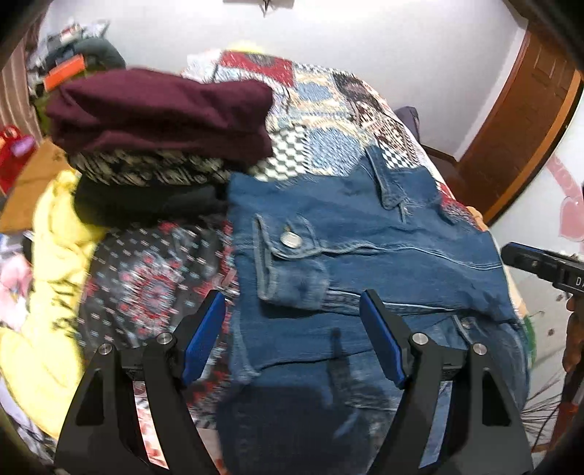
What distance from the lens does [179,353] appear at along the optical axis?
0.211ft

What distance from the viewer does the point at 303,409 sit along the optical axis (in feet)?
0.402

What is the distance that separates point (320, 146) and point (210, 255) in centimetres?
26.5

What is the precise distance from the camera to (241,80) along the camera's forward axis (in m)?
0.209

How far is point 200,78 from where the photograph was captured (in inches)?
17.17

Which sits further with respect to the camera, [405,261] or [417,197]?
[417,197]

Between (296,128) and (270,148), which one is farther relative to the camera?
(296,128)

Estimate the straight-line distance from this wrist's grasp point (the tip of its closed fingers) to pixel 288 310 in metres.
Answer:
0.051

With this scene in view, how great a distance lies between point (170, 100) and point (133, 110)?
0.038 m

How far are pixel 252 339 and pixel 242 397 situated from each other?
1.91 inches

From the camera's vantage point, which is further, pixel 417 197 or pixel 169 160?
pixel 417 197

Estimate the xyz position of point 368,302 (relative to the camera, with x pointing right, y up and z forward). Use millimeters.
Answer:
(36, -32, 99)

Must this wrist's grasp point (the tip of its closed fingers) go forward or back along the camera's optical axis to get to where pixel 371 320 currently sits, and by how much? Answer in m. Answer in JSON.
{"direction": "back", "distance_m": 0.038}

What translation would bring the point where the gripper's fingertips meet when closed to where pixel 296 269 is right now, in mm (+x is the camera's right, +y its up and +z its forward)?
(3, 8, 44)

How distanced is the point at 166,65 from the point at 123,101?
148.3cm

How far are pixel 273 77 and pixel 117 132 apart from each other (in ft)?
1.860

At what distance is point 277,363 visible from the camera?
0.483ft

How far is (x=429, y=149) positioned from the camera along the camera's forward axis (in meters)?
1.752

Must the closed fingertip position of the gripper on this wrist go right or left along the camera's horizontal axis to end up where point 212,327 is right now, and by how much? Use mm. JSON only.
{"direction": "left", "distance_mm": 36}

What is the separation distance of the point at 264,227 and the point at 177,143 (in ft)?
0.415

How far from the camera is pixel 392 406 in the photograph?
110 millimetres

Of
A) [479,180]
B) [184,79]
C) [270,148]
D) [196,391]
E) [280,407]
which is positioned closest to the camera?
[280,407]

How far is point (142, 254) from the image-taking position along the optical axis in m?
0.231

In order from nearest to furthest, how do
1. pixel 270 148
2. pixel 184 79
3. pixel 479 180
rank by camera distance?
pixel 184 79
pixel 270 148
pixel 479 180

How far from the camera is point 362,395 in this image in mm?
124

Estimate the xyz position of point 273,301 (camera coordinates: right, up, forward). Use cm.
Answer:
(-1.4, -5.0, 16.4)

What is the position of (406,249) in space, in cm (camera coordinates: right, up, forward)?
(13.4, -1.6, 24.0)
